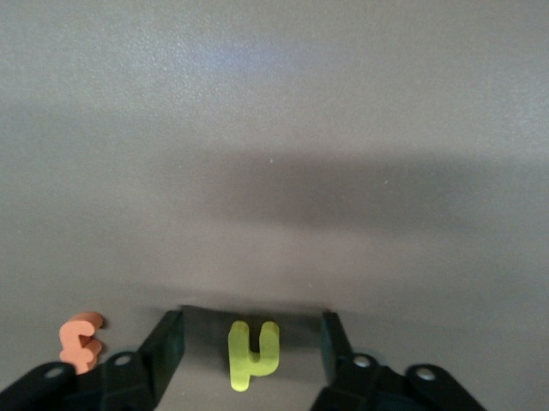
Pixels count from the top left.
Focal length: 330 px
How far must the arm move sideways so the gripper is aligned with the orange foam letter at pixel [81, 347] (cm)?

The lateral move that lines the hand up with the orange foam letter at pixel [81, 347] is 8.2 cm to the left.

